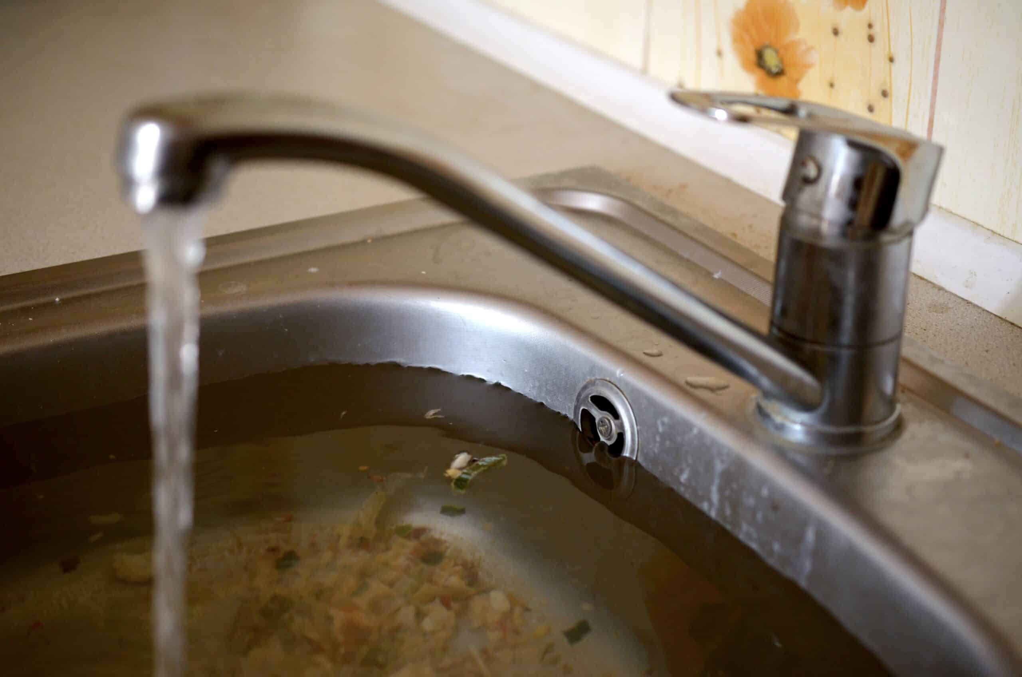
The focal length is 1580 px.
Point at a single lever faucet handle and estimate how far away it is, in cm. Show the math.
Location: (838, 163)
Opposite edges: (674, 89), (928, 206)
Size in pixels = √((928 − 674)² + (206 − 89)²) = 280 px
True size ≈ 9.1 cm
Depth = focal length × true size ÷ size in pixels = 1580 × 9.1 ÷ 280 = 51.4 cm
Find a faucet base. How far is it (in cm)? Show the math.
Location: (824, 432)
Opposite edges: (755, 416), (896, 437)
Size in pixels = √((896 − 755)² + (437 − 416)²) = 143 px
True size ≈ 5.2 cm
Depth = focal length × true size ÷ size in pixels = 1580 × 5.2 ÷ 143 = 57.5 cm
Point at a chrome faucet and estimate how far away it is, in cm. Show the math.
Location: (811, 281)
Opposite edges: (124, 122), (902, 299)
Size in pixels = √((902 − 124)² + (299 − 122)²) = 798 px
True size ≈ 26.0 cm
Depth = focal length × true size ÷ size in pixels = 1580 × 26.0 ÷ 798 = 51.5 cm
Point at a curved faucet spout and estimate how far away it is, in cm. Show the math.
Location: (450, 177)
Opposite edges: (148, 105), (818, 381)
Size in pixels = √((818 − 148)² + (381 − 105)²) = 725 px
True size ≈ 20.1 cm
Depth = focal length × true size ÷ size in pixels = 1580 × 20.1 ÷ 725 = 43.8 cm
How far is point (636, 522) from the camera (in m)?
0.61
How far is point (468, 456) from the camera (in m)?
0.65
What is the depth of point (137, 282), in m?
0.69
